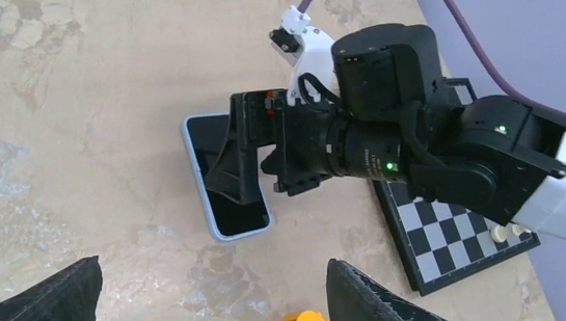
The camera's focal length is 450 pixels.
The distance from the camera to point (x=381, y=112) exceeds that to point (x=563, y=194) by 4.8cm.
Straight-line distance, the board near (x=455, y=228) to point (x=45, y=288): 65.8cm.
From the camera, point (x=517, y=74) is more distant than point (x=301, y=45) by 41.0cm.
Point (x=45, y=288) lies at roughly 10.4cm from the camera.
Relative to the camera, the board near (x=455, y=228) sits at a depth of 67.9cm.
